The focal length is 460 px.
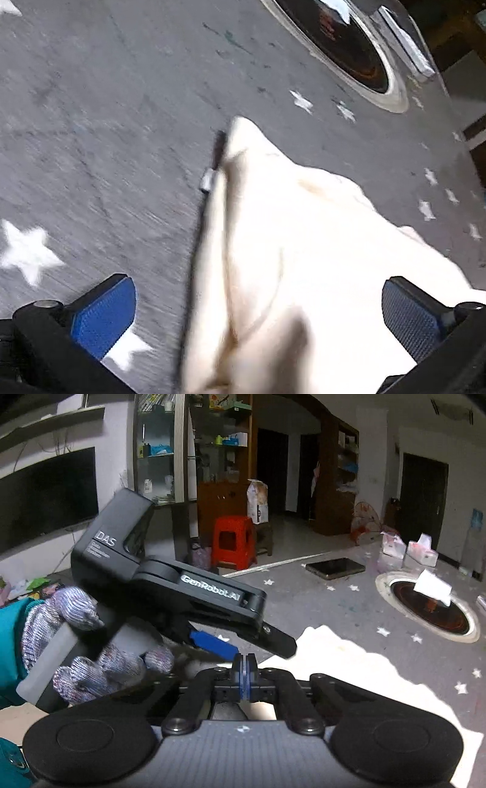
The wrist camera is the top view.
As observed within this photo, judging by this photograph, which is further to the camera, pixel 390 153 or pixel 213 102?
pixel 390 153

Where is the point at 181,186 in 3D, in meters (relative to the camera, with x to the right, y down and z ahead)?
(-0.029, -0.005, 0.215)

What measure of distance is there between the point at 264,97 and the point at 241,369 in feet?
0.649

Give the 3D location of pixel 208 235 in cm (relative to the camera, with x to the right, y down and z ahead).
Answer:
(-1.5, 1.7, 19.9)

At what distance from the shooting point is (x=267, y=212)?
21.5 centimetres

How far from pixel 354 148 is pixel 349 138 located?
0.035ft

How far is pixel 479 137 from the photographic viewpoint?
247.3 centimetres

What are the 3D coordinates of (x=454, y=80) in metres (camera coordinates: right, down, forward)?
(1.474, -0.801, 2.858)

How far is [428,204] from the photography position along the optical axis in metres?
0.418

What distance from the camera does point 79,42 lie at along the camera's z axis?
0.216 meters

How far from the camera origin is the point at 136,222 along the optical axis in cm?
18.6

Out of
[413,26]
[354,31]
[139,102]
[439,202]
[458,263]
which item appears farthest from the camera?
[413,26]

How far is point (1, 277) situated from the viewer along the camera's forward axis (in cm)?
13.6

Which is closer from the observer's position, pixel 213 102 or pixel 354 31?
pixel 213 102

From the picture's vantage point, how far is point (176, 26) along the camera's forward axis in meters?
0.284

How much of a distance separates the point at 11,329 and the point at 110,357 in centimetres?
6.5

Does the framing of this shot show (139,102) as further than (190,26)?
No

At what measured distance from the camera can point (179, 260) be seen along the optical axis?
0.191m

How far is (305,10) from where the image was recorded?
49.9 centimetres

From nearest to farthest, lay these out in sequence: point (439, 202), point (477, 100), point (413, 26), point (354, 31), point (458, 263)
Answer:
point (458, 263) → point (439, 202) → point (354, 31) → point (413, 26) → point (477, 100)

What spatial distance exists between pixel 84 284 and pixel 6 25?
0.427 ft

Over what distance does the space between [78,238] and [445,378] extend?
0.448 feet

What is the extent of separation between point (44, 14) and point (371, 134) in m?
0.302
